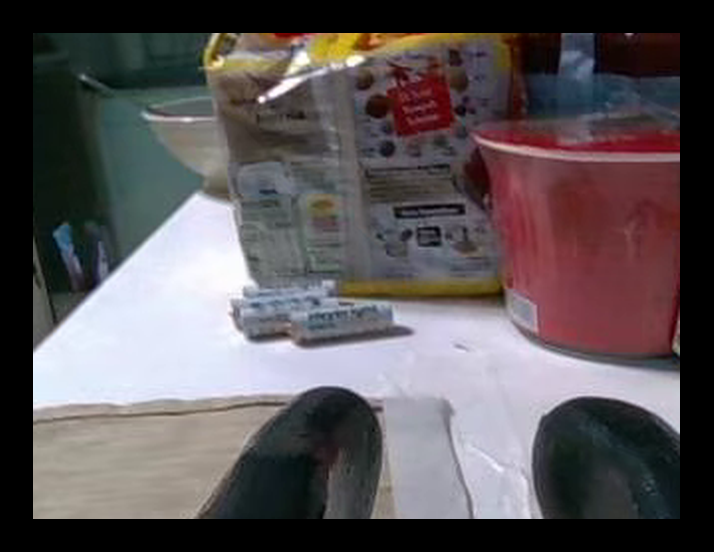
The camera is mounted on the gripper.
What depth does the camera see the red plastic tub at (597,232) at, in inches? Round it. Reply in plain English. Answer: The red plastic tub at (597,232) appears at a camera distance of 12in.
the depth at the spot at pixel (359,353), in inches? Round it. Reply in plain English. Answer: The distance from the camera to the spot at pixel (359,353) comes out to 14in.
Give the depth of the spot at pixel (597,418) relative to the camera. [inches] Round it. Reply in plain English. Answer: The scene depth at the spot at pixel (597,418) is 4in.
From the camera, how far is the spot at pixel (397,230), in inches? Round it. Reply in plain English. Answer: The spot at pixel (397,230) lies at roughly 16in from the camera.
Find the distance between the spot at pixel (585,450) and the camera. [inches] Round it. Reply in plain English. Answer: The distance between the lens and the spot at pixel (585,450) is 3in.
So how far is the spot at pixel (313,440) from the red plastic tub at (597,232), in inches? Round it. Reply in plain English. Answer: The Euclidean distance from the spot at pixel (313,440) to the red plastic tub at (597,232) measures 10in.
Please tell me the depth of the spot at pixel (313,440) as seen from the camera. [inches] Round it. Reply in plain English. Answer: Along the camera's viewing axis, the spot at pixel (313,440) is 3in out.
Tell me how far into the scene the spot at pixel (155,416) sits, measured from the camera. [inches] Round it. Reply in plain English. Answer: The camera is separated from the spot at pixel (155,416) by 12in.
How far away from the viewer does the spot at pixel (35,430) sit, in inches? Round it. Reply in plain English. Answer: Seen from the camera, the spot at pixel (35,430) lies at a depth of 12in.
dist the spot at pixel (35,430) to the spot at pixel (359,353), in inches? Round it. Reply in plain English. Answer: The Euclidean distance from the spot at pixel (35,430) to the spot at pixel (359,353) measures 5in.
